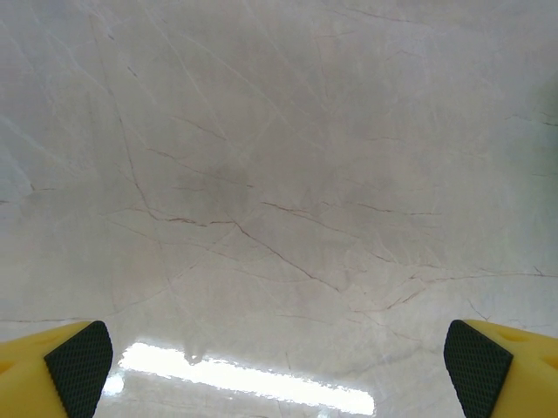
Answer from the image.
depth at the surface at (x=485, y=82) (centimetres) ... 17
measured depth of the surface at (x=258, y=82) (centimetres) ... 15
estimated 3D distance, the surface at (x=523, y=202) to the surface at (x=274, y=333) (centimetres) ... 15
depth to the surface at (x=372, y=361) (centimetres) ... 17
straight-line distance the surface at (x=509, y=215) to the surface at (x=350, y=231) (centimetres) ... 9
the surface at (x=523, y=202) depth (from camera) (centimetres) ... 18
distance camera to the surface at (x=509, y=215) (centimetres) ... 18
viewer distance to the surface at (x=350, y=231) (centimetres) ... 16
